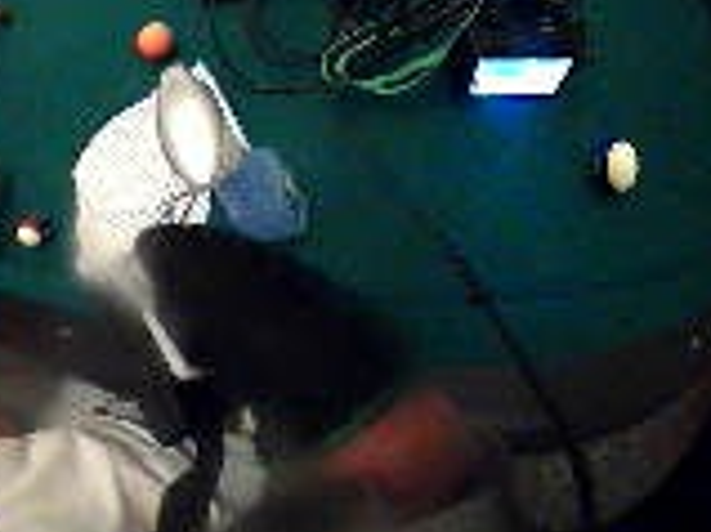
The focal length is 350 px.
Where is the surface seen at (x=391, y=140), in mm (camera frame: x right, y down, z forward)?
(47, -137, 401)

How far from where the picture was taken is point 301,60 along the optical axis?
0.405 metres

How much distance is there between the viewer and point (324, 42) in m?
0.404

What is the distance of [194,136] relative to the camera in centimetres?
16.9

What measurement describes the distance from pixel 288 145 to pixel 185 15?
1.014 feet

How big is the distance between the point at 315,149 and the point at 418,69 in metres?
0.155

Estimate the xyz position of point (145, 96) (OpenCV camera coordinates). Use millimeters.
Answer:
(-300, -261, 417)

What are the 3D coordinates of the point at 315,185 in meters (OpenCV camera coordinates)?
(-0.043, -0.091, 0.402)

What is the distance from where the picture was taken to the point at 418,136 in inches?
15.74

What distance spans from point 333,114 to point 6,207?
2.068 feet

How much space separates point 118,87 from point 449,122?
500 mm

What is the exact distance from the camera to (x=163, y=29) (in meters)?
0.381

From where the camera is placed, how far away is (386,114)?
40.2cm

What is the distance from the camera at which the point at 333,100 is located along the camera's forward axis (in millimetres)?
405

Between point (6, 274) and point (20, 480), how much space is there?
34.7 centimetres

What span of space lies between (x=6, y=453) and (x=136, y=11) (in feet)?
2.565

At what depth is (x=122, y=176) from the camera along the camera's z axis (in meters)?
0.382

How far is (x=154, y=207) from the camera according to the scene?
0.379 metres
